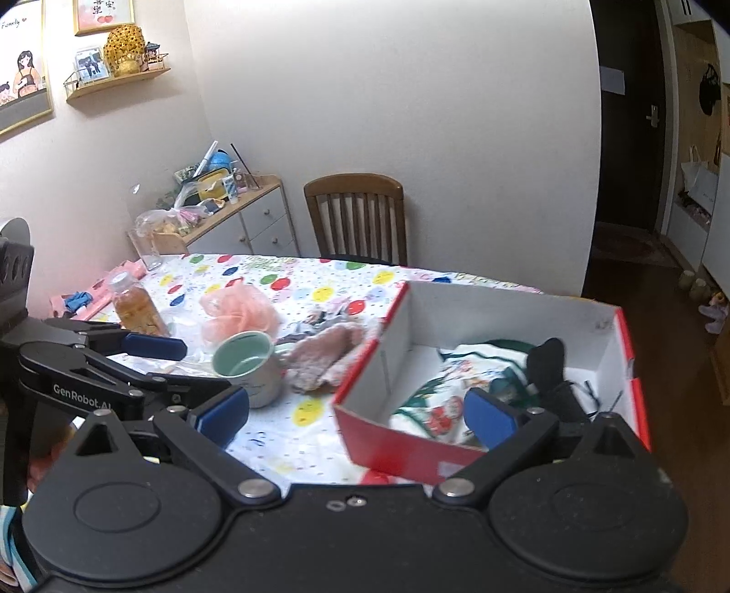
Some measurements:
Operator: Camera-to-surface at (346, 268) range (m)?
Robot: approximately 0.702 m
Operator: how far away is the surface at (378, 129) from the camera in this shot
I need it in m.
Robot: approximately 1.137 m
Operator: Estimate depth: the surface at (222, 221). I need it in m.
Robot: approximately 1.122 m
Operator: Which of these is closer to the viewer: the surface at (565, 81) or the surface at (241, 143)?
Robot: the surface at (565, 81)
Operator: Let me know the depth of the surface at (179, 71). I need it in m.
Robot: approximately 1.089 m
